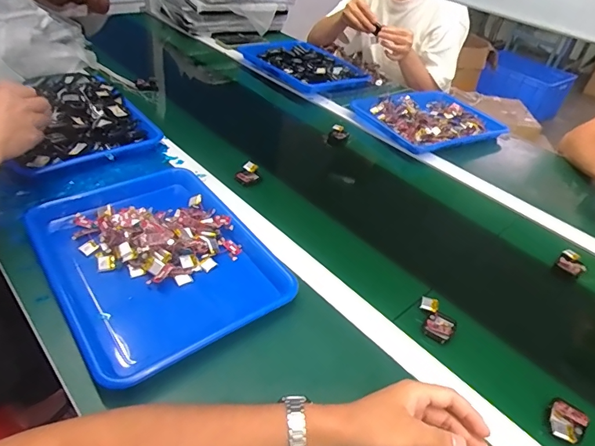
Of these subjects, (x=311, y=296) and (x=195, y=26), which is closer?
(x=311, y=296)

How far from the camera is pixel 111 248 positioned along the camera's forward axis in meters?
0.548

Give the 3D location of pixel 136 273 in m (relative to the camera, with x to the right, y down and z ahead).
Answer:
(-0.205, 0.065, 0.540)

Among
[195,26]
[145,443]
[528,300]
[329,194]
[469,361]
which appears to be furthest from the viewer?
[329,194]

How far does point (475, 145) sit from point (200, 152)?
3.936 feet

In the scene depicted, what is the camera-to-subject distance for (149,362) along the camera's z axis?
0.441 meters

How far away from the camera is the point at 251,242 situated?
2.011ft

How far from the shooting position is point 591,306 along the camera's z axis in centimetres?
102.1

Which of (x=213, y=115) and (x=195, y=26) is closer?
(x=195, y=26)

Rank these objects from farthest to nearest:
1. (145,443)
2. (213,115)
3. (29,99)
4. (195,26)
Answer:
(213,115) → (195,26) → (29,99) → (145,443)

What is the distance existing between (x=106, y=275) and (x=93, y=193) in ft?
0.513

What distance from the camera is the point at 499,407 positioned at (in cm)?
48.0

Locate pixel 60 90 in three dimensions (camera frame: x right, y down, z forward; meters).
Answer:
(-0.458, -0.257, 0.815)

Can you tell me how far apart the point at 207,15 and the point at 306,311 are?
1076 millimetres

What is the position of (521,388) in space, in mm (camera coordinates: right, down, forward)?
(270, 199, 509)

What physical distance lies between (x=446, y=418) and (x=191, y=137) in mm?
1557

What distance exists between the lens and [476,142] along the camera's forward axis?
0.967 m

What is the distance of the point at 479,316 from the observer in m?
1.217

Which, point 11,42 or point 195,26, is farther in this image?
point 195,26

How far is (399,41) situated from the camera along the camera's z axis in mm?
1062

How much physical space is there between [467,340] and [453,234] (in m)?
0.738

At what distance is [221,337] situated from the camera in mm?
467

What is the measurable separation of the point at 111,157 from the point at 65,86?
0.815 feet
